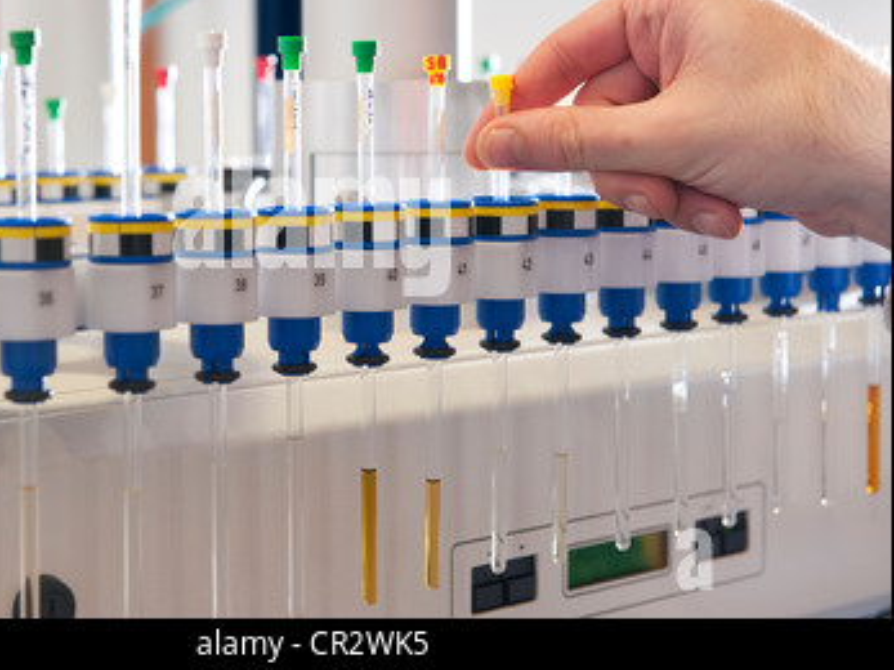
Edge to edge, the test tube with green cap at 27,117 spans 0.5 centimetres.
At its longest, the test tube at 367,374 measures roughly 16.3 centimetres.
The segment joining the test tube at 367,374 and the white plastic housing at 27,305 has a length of 12.6 centimetres.
